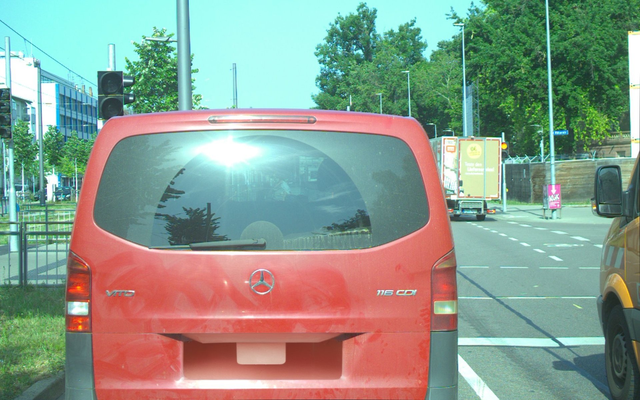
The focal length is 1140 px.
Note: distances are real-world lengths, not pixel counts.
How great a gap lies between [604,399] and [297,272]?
3915mm

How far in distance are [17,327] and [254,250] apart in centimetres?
664

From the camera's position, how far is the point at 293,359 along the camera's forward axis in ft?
16.7

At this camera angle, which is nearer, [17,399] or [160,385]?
[160,385]

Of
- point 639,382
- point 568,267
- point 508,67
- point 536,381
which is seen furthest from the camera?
point 508,67

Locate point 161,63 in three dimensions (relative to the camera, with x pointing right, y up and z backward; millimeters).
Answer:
(-4801, 4022, -35042)

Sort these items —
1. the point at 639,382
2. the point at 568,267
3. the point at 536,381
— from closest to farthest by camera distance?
the point at 639,382, the point at 536,381, the point at 568,267

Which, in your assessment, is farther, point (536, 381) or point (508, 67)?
point (508, 67)

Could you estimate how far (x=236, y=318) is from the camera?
4947 mm

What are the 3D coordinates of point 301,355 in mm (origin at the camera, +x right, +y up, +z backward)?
(-74, -706, -5096)

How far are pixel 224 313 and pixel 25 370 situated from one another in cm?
395

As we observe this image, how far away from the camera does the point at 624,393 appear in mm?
7789

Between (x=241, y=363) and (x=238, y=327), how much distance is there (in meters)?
0.24

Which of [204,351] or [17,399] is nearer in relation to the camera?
[204,351]

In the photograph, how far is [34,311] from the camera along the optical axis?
12.1m

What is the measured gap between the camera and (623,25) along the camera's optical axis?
247 feet

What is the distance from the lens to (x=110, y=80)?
17059 mm

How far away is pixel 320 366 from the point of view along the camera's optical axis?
5.20 metres

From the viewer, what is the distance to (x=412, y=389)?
5.03 m

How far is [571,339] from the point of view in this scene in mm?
11391

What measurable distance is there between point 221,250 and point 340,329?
62 cm

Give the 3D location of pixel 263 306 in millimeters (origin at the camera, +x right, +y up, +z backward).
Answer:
(-237, -477, -4980)

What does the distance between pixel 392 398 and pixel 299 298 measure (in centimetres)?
60
